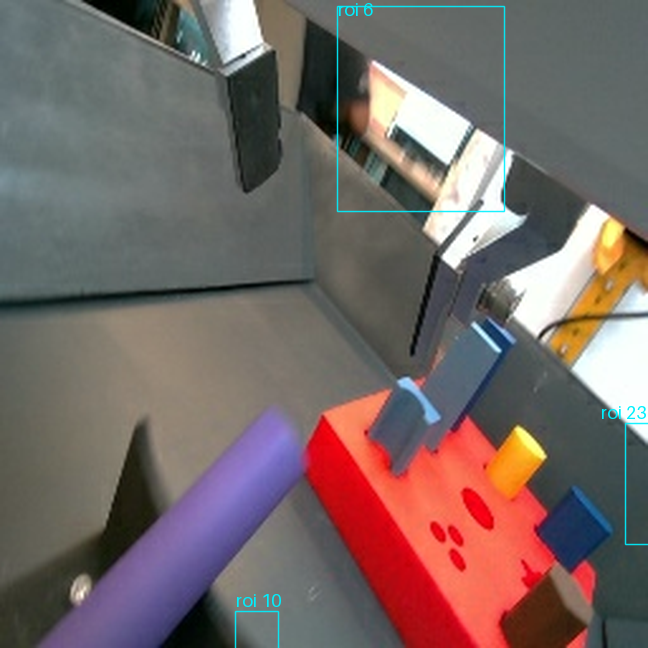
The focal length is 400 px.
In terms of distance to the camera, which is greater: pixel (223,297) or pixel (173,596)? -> pixel (223,297)
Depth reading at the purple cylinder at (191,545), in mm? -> 165 mm
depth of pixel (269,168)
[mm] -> 167 mm
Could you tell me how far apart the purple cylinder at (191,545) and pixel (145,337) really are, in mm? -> 230 mm
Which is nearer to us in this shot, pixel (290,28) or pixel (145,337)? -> pixel (145,337)
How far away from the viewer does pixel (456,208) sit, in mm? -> 584 mm
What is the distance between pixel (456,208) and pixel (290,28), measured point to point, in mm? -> 1558 mm
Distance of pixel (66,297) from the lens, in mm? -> 338 mm
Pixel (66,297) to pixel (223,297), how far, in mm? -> 171 mm
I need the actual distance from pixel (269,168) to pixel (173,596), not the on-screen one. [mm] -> 139 mm
